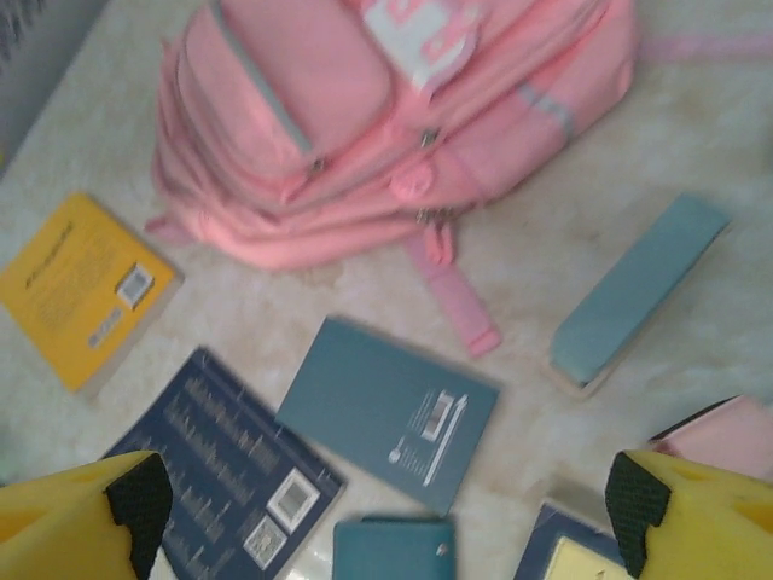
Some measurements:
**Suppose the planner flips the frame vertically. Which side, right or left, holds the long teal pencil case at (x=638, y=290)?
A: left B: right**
B: right

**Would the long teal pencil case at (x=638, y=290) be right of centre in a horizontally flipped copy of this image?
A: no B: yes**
A: no

